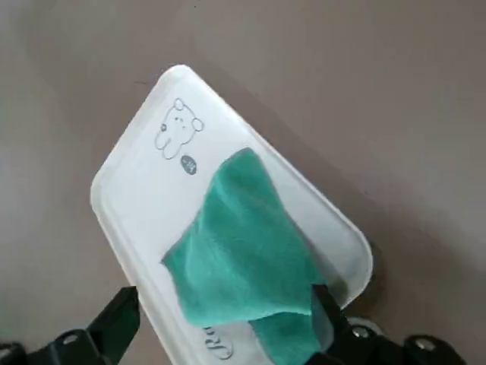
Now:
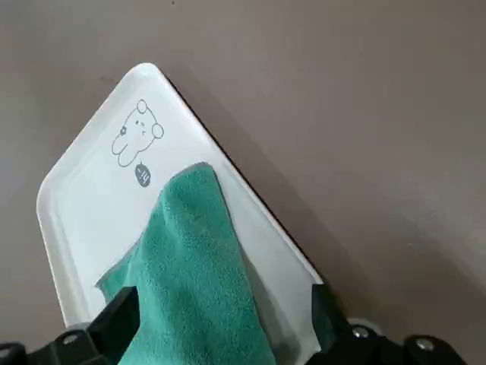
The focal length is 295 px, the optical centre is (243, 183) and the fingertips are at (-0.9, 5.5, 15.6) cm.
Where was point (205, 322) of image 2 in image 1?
[273, 272]
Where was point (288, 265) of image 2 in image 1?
[328, 222]
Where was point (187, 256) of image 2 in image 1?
[250, 225]
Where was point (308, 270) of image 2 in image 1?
[347, 223]
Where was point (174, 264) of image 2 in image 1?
[239, 232]
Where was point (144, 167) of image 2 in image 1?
[189, 158]
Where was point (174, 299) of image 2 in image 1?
[243, 258]
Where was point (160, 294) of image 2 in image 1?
[230, 257]
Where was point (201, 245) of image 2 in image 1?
[259, 214]
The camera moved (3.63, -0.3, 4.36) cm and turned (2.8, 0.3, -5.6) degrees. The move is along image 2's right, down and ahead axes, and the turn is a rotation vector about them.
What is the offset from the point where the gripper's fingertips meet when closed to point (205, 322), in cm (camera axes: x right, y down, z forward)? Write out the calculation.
Same point in image 1: (273, 272)
Lens distortion: small
With the camera's turn undone = (273, 272) rotated by (-2.8, -0.3, 5.6) degrees = (262, 290)
Parallax in x = 262 - 205 = 57 px
Pixels from centre = 262 - 243 = 19 px
Depth = (focal length * move right - pixels from centre * move ahead) / parallax = (295 * 3.63 - 19 * 4.36) / 57 = (1070.85 - 82.84) / 57 = 988.01 / 57 = 17.3 cm
Right of the camera = (x - centre x) * depth / focal length = (205 - 243) * 17.3 / 295 = -2.2 cm
Down from the camera = (y - centre y) * depth / focal length = (322 - 183) * 17.3 / 295 = 8.2 cm
Offset = (right, down, depth) - fingertips = (-2.2, 8.2, 17.3) - (-0.9, 5.5, 15.6) = (-1.3, 2.7, 1.7) cm
Between the fingers? no
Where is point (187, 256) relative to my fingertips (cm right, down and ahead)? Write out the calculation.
Same point in image 1: (250, 225)
Lens distortion: small
With the camera's turn undone = (250, 225) rotated by (-2.8, -0.3, 5.6) degrees = (244, 240)
Parallax in x = 244 - 187 = 57 px
Pixels from centre = 244 - 243 = 1 px
Depth = (focal length * move right - pixels from centre * move ahead) / parallax = (295 * 3.63 - 1 * 4.36) / 57 = (1070.85 - 4.36) / 57 = 1066.49 / 57 = 18.7 cm
Right of the camera = (x - centre x) * depth / focal length = (187 - 243) * 18.7 / 295 = -3.5 cm
Down from the camera = (y - centre y) * depth / focal length = (256 - 183) * 18.7 / 295 = 4.6 cm
Offset = (right, down, depth) - fingertips = (-3.5, 4.6, 18.7) - (-0.9, 5.5, 15.6) = (-2.6, -0.9, 3.1) cm
Between the fingers? no
